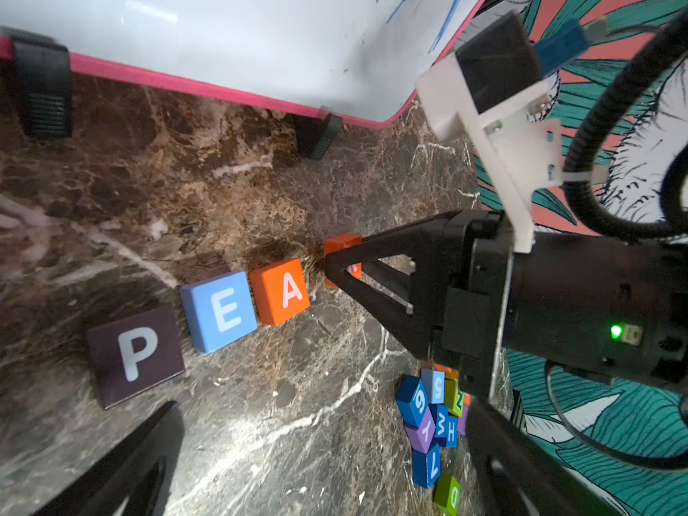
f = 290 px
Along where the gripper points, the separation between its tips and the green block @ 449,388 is 166 millimetres.
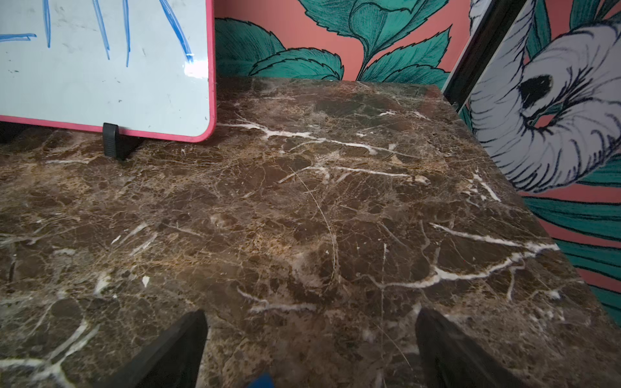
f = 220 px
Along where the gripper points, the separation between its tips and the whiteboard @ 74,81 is 173 millimetres.
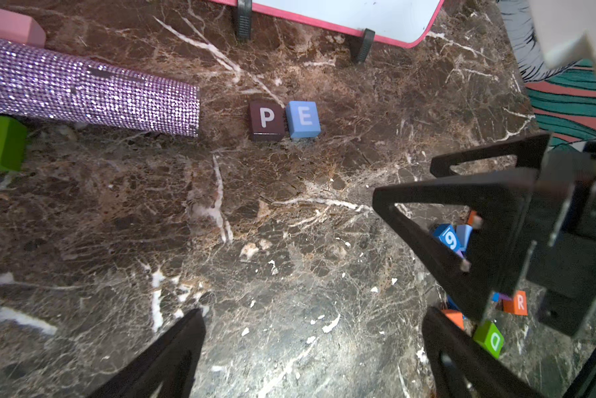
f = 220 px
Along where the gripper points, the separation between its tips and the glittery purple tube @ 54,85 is 80 millimetres.
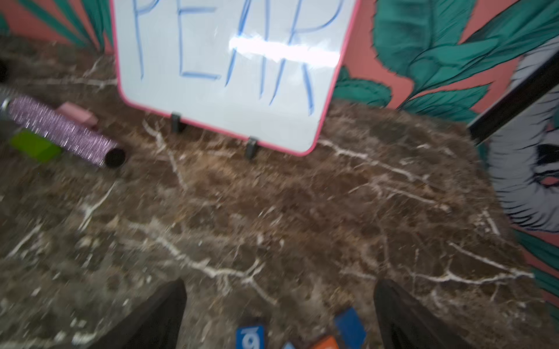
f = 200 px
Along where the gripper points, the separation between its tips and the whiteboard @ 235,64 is 259 millimetres.
